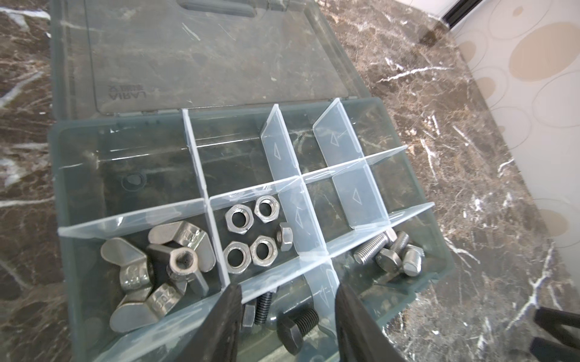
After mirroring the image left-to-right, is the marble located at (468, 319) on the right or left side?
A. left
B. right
A
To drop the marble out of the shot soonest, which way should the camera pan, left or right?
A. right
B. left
B
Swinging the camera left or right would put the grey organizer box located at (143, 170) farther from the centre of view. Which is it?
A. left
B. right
B
